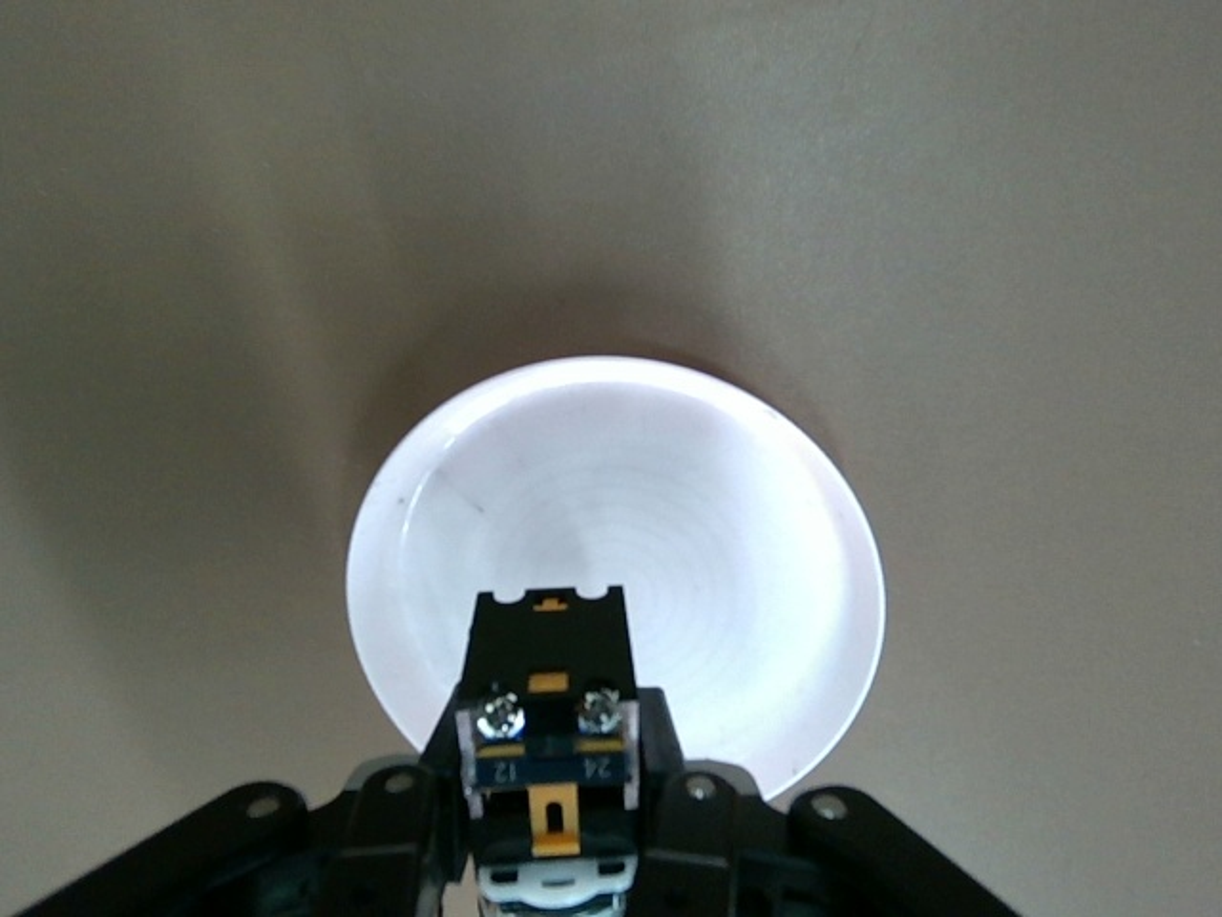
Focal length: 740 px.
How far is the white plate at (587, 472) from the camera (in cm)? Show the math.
True size: about 17.8 cm
Edge pixels: (356, 528), (882, 602)
Apparent size = sqrt((882 - 356)^2 + (602 - 528)^2) = 531 px
Distance from the camera = focal length * true size / apparent size = 740 * 17.8 / 531 = 24.8 cm
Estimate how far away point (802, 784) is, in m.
0.29
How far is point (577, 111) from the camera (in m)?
0.22
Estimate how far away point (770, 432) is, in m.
0.23
